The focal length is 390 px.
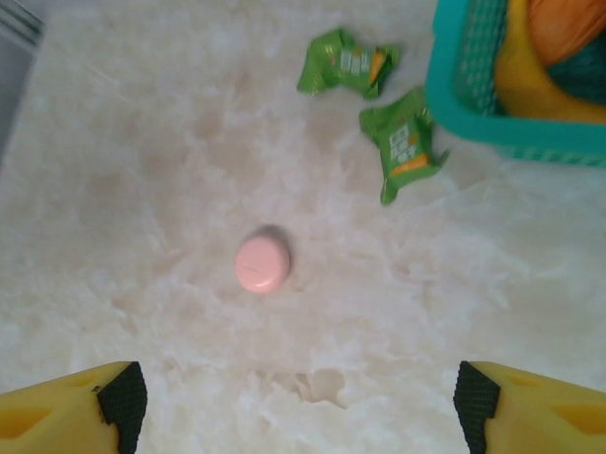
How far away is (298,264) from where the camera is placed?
329 mm

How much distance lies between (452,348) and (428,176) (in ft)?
0.424

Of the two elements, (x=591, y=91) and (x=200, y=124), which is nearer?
(x=591, y=91)

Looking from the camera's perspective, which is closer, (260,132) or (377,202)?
(377,202)

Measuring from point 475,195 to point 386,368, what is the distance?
143 mm

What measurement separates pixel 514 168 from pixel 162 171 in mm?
334

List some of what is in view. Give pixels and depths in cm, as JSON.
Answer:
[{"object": "pink case", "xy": [264, 263], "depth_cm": 32.5}]

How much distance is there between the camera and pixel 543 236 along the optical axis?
0.264 meters

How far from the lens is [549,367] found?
0.803ft

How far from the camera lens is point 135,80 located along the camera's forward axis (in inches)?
18.53

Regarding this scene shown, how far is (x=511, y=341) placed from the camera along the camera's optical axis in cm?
25.6

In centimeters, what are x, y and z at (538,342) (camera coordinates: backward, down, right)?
(-25.0, 7.5, 15.3)

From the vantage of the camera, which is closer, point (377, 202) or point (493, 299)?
point (493, 299)

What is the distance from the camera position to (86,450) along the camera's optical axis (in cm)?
6.8

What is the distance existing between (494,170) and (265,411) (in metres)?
0.257

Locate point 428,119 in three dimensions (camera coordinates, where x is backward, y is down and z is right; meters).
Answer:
(-0.306, -0.084, 0.099)

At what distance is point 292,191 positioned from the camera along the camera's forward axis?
348 millimetres

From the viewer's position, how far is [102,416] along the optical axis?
0.241ft
